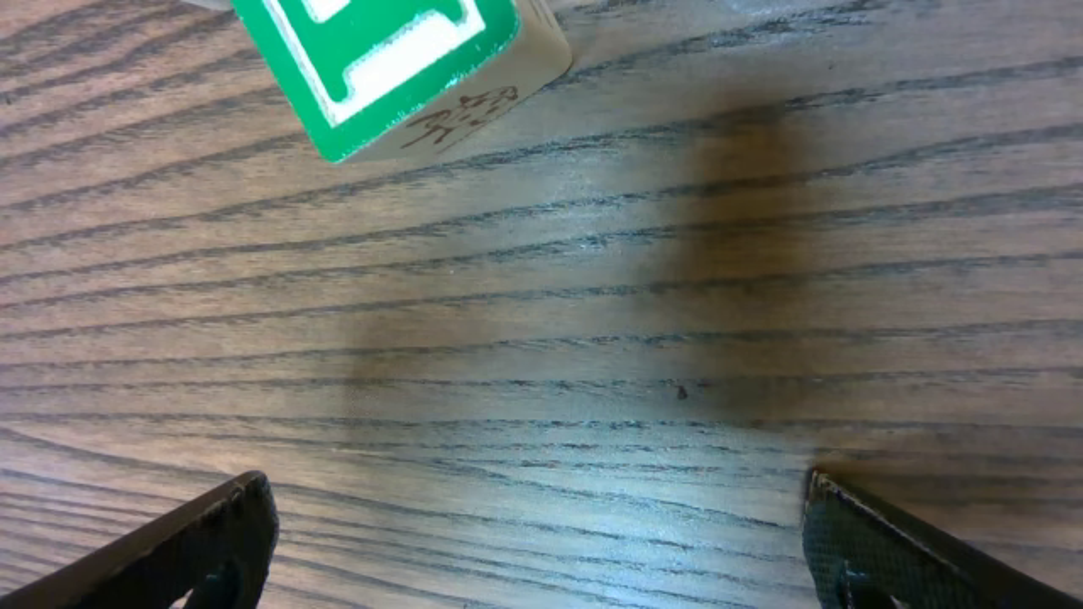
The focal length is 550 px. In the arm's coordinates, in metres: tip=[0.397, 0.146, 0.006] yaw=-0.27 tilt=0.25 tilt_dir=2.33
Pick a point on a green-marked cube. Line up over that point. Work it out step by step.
Green-marked cube: at (398, 61)
Spot straight below the gripper: (552, 456)
Offset right in the image ≈ -0.012 m
Offset up in the image ≈ 0.069 m
Image right, in the arm's axes = (cos(yaw), sin(yaw)) = (cos(-0.27), sin(-0.27)) = (0.964, -0.267)
Image up, in the arm's axes = (-sin(yaw), cos(yaw)) = (0.267, 0.964)
Move = offset right × image right + offset up × image up = -0.012 × (0.964, -0.267) + 0.069 × (0.267, 0.964) = (0.007, 0.070) m
Target = tip + move = (0.397, 0.146) + (0.007, 0.070) = (0.404, 0.216) m
Distance to move = √(0.007² + 0.070²) = 0.070 m
Lined up already (within 0.02 m)? 0.070 ≥ 0.02, so no
